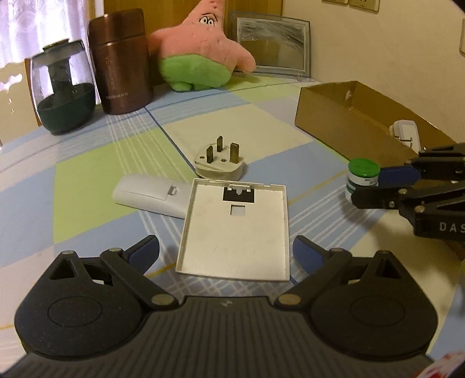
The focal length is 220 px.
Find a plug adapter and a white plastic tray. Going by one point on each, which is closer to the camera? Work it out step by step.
Plug adapter: pixel (217, 162), depth ≈ 22.4 cm
White plastic tray: pixel (247, 246), depth ≈ 17.5 cm
Comparison: 17.5 < 22.4
Closer to the camera: white plastic tray
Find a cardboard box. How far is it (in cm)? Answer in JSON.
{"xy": [351, 117], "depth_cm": 23.2}
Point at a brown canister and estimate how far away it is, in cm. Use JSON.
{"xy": [116, 36], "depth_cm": 26.9}
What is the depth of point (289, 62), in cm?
49.8
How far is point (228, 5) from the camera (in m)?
0.417
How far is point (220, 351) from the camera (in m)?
0.040
